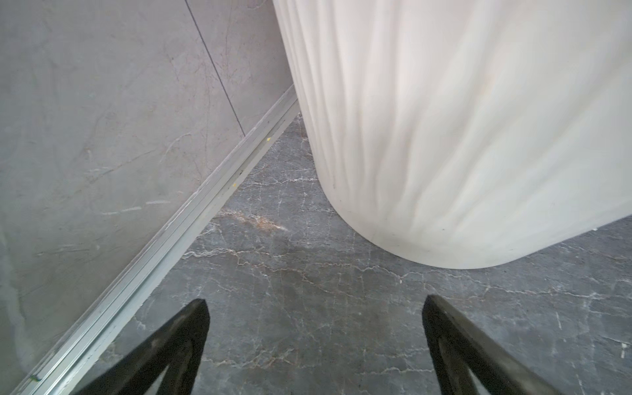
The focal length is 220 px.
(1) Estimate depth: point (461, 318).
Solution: 77 millimeters or so.
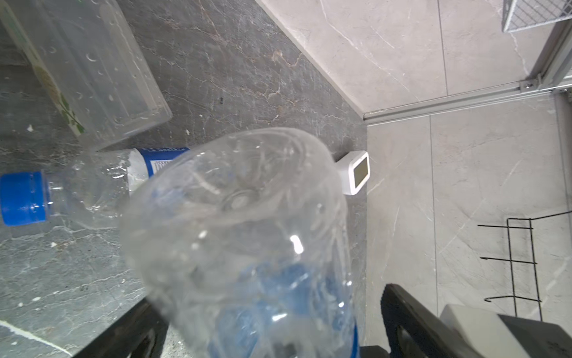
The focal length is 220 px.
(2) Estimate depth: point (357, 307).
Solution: 645 millimeters or so.
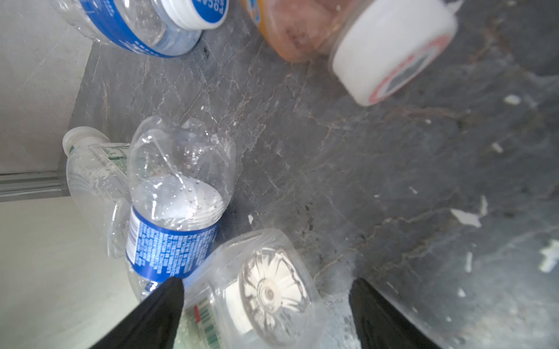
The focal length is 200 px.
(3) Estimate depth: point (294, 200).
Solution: 120 millimeters or so.
